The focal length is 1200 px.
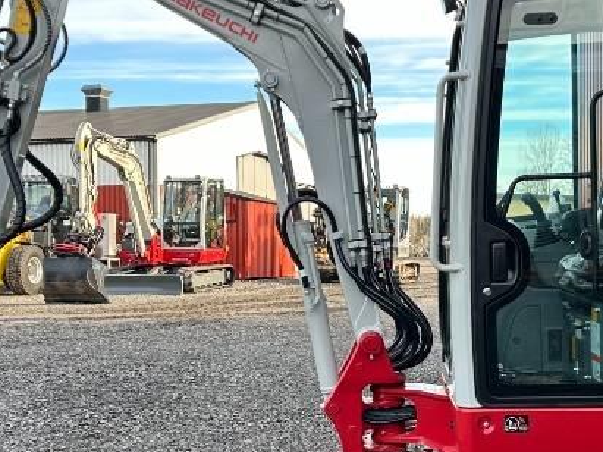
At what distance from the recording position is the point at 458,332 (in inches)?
183

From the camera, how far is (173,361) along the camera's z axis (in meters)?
13.6

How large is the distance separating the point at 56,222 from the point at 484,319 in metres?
23.4

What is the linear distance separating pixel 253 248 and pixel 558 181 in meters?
34.1

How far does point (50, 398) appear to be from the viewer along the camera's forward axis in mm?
10854

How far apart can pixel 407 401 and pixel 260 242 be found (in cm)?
3373

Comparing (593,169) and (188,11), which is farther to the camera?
(188,11)

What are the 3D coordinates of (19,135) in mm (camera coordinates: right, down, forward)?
(-1318, -421, 5705)

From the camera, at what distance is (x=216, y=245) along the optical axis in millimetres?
32243

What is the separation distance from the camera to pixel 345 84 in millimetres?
5538

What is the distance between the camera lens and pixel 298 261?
5725mm

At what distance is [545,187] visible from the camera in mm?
4607

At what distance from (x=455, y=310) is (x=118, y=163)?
24395 millimetres

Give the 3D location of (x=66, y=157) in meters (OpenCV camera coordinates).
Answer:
(-8.64, -2.50, 44.82)

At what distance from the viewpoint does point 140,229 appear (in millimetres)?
29192

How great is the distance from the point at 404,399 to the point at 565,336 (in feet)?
3.76

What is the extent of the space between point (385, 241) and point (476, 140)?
1085 millimetres

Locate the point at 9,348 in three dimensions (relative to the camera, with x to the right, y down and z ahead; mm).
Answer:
(-3630, 1531, 15089)

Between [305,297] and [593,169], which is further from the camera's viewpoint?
[305,297]

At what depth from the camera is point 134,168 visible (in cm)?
2894
